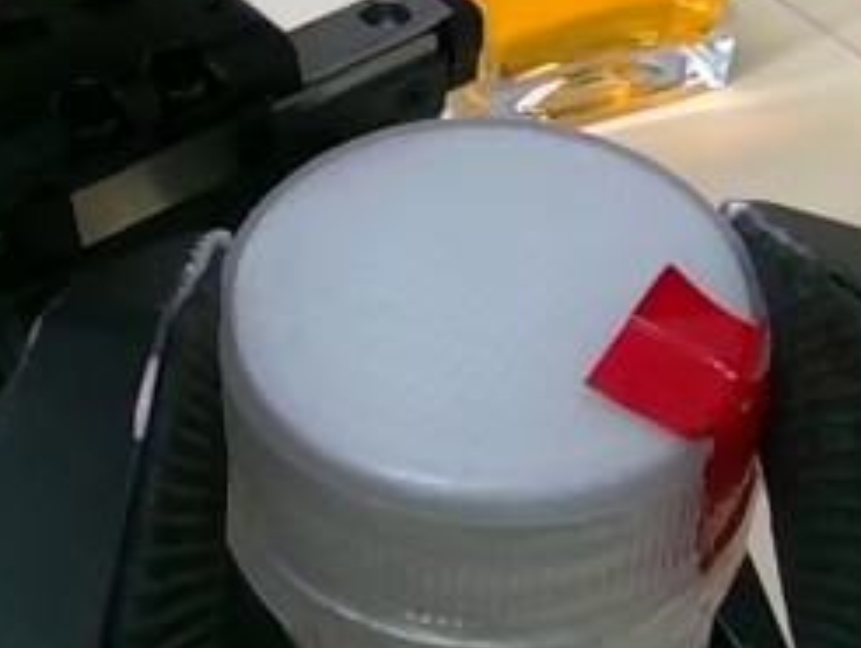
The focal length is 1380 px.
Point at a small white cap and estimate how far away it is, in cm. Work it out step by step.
Location: (463, 527)
Opposite edges: (225, 398), (654, 426)
Apparent size = √((654 - 225)² + (426 - 398)²) = 430 px
True size ≈ 2.7 cm
Depth = focal length × true size / apparent size = 1380 × 2.7 / 430 = 8.7 cm
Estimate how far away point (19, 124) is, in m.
0.131
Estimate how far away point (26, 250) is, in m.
0.133
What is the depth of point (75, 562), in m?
0.063
